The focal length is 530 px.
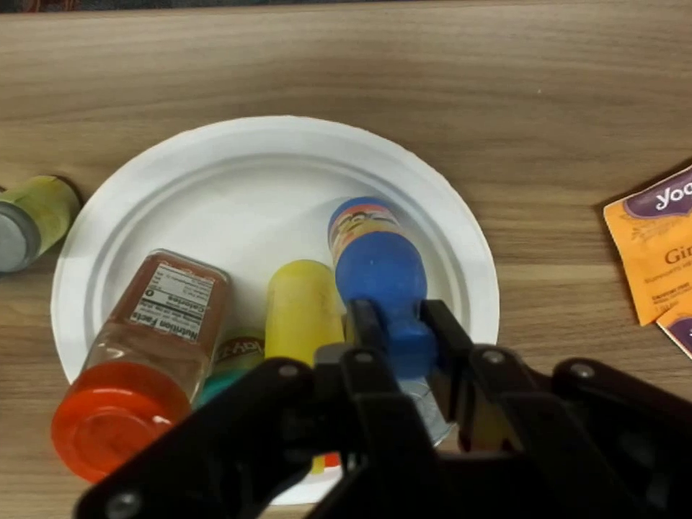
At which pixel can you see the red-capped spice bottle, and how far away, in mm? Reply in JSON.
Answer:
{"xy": [175, 298], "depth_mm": 218}

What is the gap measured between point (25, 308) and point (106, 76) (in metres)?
0.13

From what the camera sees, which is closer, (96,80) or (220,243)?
(96,80)

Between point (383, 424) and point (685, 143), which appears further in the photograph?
point (685, 143)

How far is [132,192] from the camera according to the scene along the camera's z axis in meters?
0.22

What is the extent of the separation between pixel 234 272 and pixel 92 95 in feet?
0.34

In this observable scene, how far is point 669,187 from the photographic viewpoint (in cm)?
26.1

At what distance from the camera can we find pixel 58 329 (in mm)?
247

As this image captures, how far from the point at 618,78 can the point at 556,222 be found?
68mm

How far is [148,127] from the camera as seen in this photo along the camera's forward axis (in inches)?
9.14

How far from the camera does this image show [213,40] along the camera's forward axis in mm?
221

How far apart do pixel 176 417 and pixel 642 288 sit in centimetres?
23.7

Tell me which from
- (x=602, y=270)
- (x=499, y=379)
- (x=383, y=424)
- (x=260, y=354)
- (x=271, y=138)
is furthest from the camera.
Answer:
(x=602, y=270)

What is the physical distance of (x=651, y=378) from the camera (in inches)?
12.26

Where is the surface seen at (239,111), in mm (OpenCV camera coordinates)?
(-48, -66, 233)

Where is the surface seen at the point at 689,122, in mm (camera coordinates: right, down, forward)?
(155, -62, 254)

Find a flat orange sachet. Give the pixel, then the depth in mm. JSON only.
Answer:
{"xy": [679, 248], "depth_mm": 272}

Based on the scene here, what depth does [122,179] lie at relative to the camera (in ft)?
0.72

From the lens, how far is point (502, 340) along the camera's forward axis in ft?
0.96
